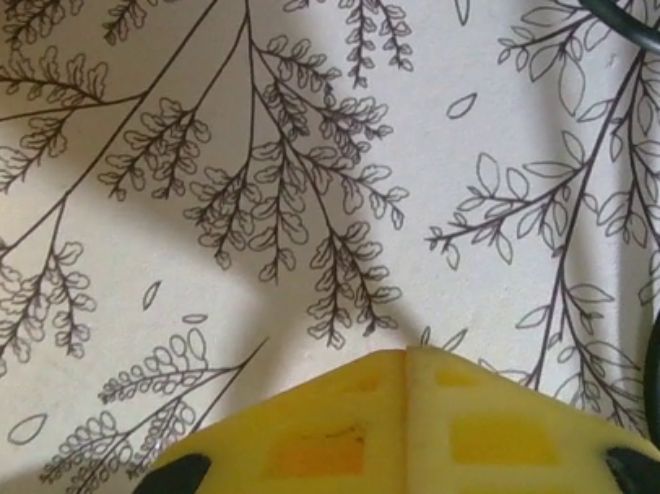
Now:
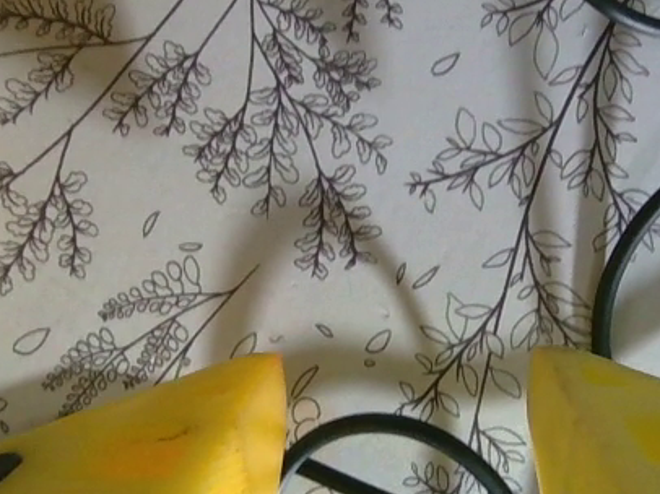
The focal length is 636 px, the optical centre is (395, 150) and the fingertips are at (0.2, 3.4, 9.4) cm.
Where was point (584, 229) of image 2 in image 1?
[627, 281]
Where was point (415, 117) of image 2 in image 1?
[432, 166]
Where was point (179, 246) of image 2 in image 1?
[183, 318]
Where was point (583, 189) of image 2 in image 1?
[623, 235]
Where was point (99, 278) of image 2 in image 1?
[99, 357]
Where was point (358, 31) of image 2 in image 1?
[365, 76]
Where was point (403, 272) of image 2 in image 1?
[428, 337]
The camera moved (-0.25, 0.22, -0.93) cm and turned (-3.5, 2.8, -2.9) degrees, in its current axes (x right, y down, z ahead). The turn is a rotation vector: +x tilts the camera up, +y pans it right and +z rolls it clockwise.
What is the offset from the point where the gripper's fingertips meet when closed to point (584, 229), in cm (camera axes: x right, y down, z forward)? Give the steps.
Match in image 1: (627, 281)
Lens distortion: small
Corrected for the turn = (627, 281) rotated by (3.5, -2.8, 2.9) degrees = (584, 250)
Parallax in y = 250 − 229 = 21 px
Pixels from centre = 250 − 150 = 100 px
Depth = (focal length × move down − pixels from centre × move ahead) ÷ parallax = (636 × 0.22 − 100 × (-0.93)) ÷ 21 = (139.92 − (-93)) ÷ 21 = 232.92 ÷ 21 = 11.1 cm
Right of the camera = (x − centre x) × depth ÷ focal length = (584 − 395) × 11.1 ÷ 636 = 3.3 cm
Down from the camera = (y − centre y) × depth ÷ focal length = (229 − 150) × 11.1 ÷ 636 = 1.4 cm
From the fingertips = (right, down, depth) − fingertips = (3.3, 1.4, 11.1) − (0.2, 3.4, 9.4) = (3.1, -2.0, 1.7) cm
Would closing now pinch that exact spot? no
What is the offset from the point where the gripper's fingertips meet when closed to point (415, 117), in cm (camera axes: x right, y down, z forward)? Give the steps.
Match in image 1: (432, 166)
Lens distortion: small
Corrected for the turn = (432, 166) rotated by (3.5, -2.8, 2.9) degrees = (401, 128)
Parallax in x = 401 − 415 = -14 px
Pixels from centre = 401 − 395 = 6 px
Depth = (focal length × move right − pixels from centre × move ahead) ÷ parallax = (636 × (-0.25) − 6 × (-0.93)) ÷ (-14) = (-159 − (-5.58)) ÷ (-14) = -153.42 ÷ (-14) = 11.0 cm
Right of the camera = (x − centre x) × depth ÷ focal length = (415 − 395) × 11.0 ÷ 636 = 0.3 cm
Down from the camera = (y − centre y) × depth ÷ focal length = (117 − 150) × 11.0 ÷ 636 = -0.6 cm
From the fingertips = (right, down, depth) − fingertips = (0.3, -0.6, 11.0) − (0.2, 3.4, 9.4) = (0.1, -4.0, 1.6) cm
Would closing now pinch that exact spot? no
